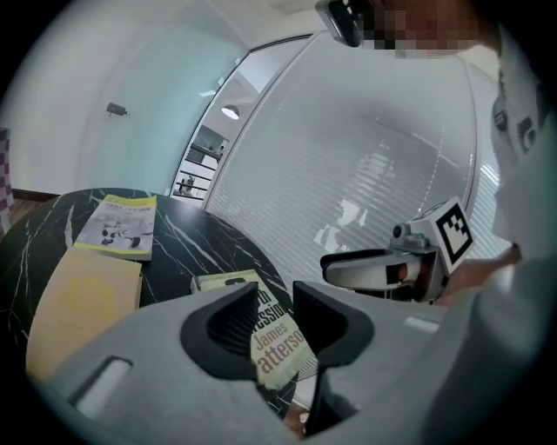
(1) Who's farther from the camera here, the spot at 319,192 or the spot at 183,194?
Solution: The spot at 183,194.
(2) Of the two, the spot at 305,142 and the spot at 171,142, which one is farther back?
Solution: The spot at 171,142.
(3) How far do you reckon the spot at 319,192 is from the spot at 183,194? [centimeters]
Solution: Around 208.2 cm.
